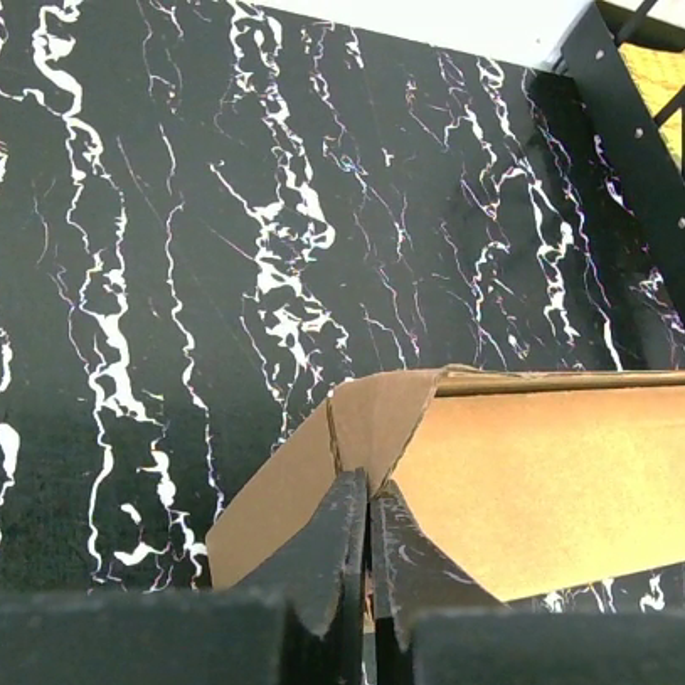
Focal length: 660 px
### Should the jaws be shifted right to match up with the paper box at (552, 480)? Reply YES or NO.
YES

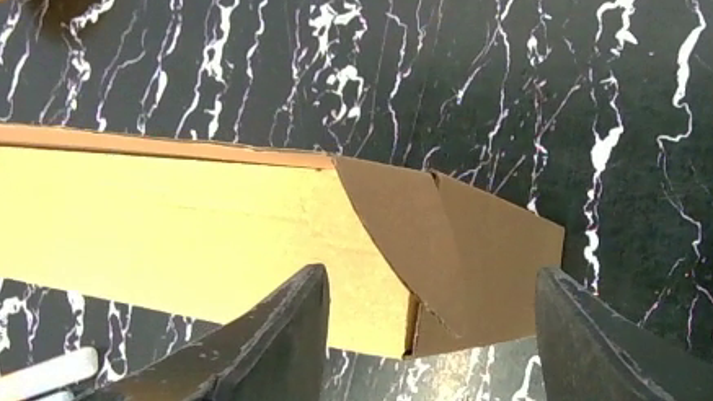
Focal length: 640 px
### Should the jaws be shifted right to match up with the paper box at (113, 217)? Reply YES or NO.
NO

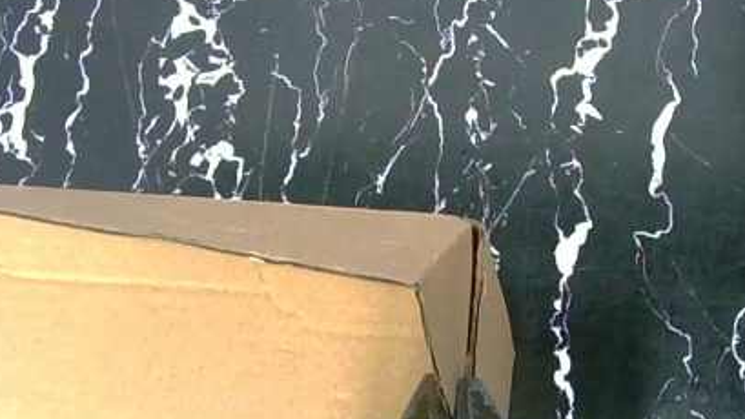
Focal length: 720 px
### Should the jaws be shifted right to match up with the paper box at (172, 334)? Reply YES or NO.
NO

